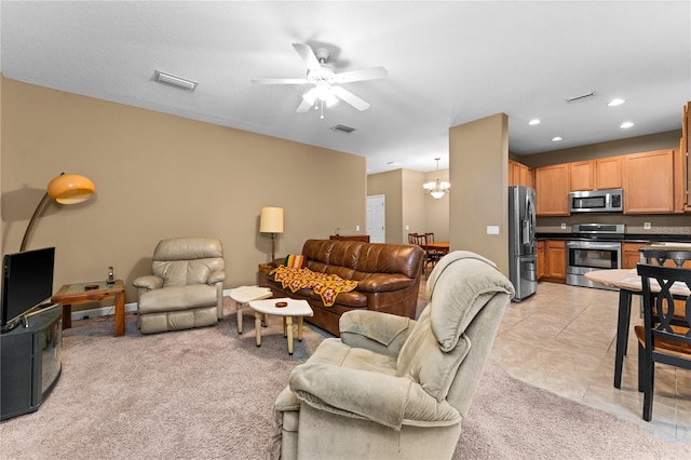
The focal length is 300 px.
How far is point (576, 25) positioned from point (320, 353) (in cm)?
320

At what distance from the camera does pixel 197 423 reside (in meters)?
1.79

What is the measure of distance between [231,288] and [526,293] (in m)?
4.65

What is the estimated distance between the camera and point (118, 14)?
2.35m

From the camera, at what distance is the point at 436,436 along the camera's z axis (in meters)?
1.18

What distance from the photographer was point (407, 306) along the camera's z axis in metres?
3.44

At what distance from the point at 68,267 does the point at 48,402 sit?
7.58 feet

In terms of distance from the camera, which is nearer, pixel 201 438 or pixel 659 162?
pixel 201 438

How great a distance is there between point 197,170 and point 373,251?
2999 mm

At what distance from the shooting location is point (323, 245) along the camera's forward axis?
15.3 feet

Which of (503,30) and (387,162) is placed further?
(387,162)

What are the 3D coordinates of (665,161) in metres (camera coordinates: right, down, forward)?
(5.27, -1.13, 4.96)

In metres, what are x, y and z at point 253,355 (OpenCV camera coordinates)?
(-0.83, 1.13, 2.70)

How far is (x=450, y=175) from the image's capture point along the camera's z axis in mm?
4875

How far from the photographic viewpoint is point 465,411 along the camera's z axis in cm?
121

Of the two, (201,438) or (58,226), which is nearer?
(201,438)

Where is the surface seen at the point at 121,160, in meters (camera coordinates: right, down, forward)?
(-3.00, -0.93, 4.04)

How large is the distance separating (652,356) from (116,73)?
514cm

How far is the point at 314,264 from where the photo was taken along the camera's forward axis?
4.59 m

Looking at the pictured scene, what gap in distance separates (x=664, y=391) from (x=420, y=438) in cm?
217

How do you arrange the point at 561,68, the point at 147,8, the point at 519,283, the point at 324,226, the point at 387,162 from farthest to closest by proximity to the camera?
the point at 387,162
the point at 324,226
the point at 519,283
the point at 561,68
the point at 147,8

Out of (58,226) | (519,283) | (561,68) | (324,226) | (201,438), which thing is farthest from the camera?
(324,226)

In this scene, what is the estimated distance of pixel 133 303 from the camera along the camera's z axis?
13.5 ft
